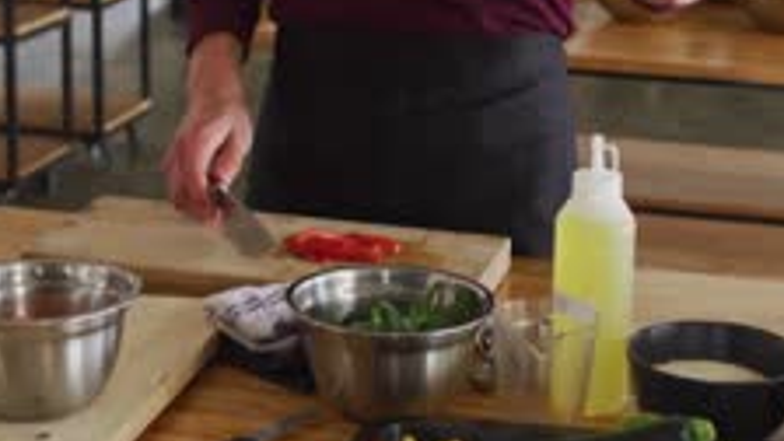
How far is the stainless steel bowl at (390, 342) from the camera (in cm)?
157.0
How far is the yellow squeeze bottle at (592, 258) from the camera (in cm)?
162.2
